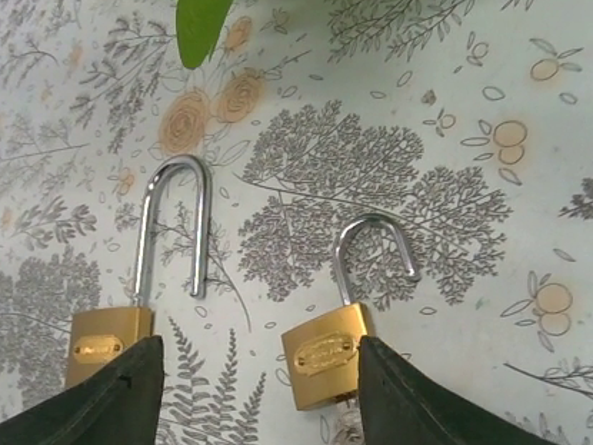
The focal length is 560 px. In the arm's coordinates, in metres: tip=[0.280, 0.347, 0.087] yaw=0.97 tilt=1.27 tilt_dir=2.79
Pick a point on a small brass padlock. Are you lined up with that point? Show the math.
Small brass padlock: at (103, 334)
Spot straight below the gripper: (388, 379)
Error right in the picture ~ -0.149 m
Error up in the picture ~ 0.034 m
Picture right, in the arm's axes = (cos(yaw), sin(yaw)) = (cos(0.97), sin(0.97)) = (0.565, 0.825)
Picture up, in the arm's axes = (-sin(yaw), cos(yaw)) = (-0.825, 0.565)
Move = error right * picture right + error up * picture up = -0.149 * (0.565, 0.825) + 0.034 * (-0.825, 0.565) = (-0.112, -0.104) m
New position = tip + move = (0.280, 0.347) + (-0.112, -0.104) = (0.168, 0.243) m
Distance to move = sqrt((-0.112)**2 + (-0.104)**2) = 0.153 m
Lined up (within 0.02 m)? 0.153 >= 0.02, so no
